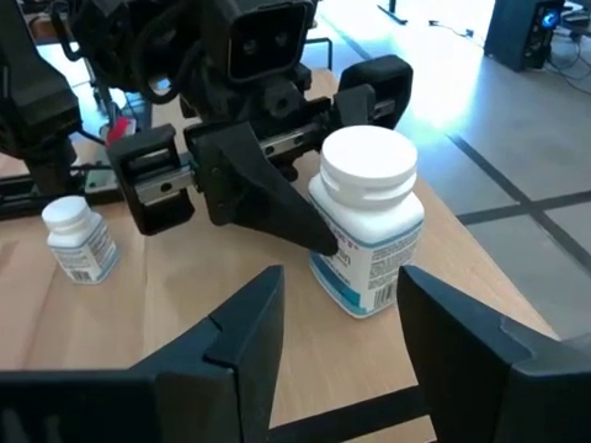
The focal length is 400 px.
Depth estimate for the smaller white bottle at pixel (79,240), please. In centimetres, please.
Close to 38.7 cm.
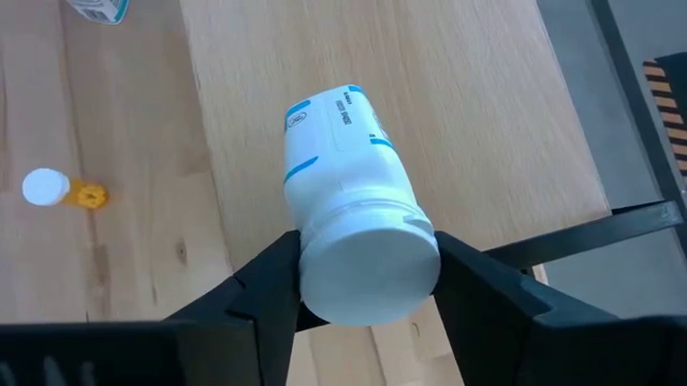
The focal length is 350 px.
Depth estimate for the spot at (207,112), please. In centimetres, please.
Close to 17.5 cm.
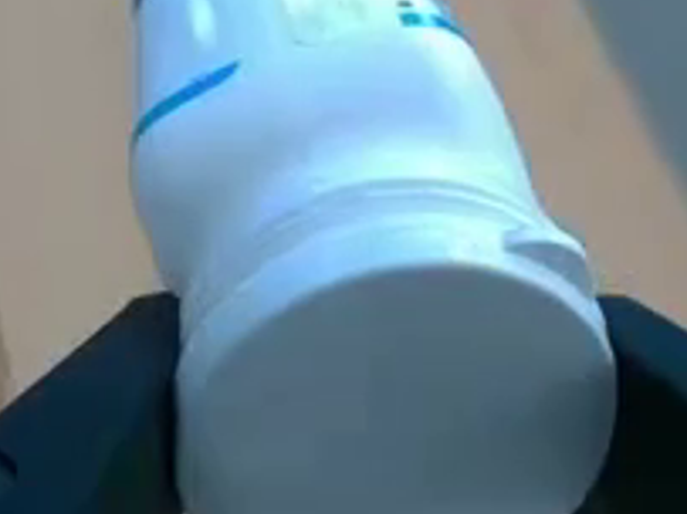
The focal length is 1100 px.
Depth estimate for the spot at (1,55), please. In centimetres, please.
Close to 32.1 cm.
